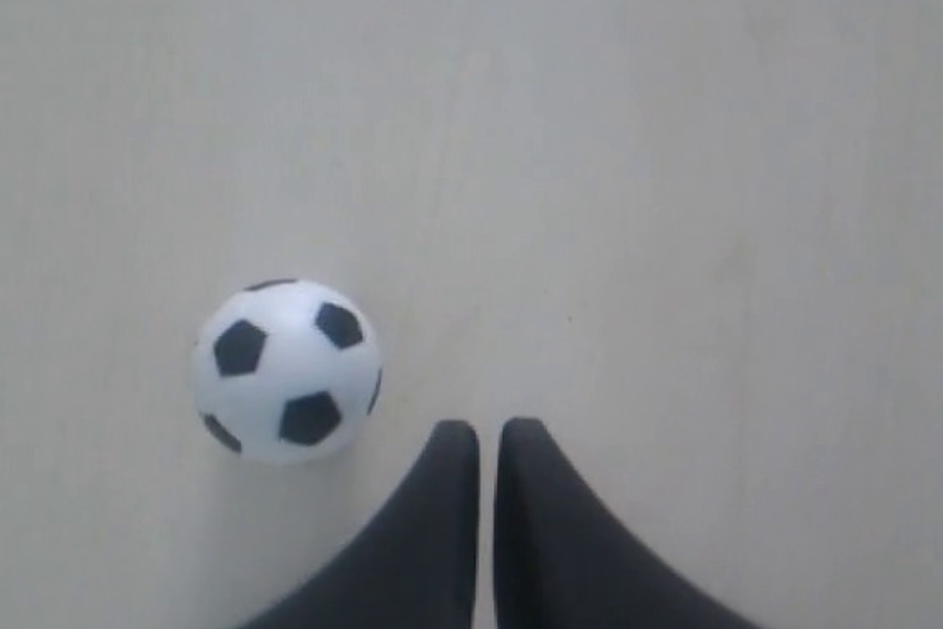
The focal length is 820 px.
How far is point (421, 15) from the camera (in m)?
0.172
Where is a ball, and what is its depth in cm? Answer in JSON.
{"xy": [285, 361], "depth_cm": 13.9}
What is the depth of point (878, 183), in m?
0.171
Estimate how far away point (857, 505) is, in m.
0.172
